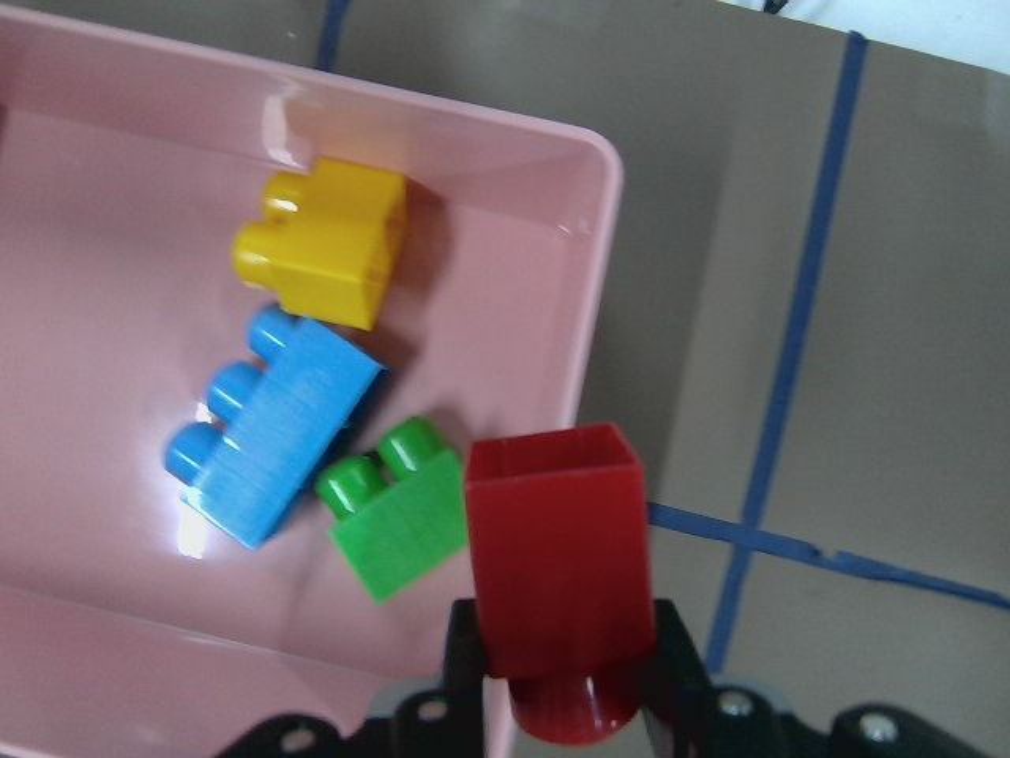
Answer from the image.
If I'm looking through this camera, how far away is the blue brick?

about 30.1 centimetres

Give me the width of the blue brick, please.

about 5.7 centimetres

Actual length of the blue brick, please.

about 9.2 centimetres

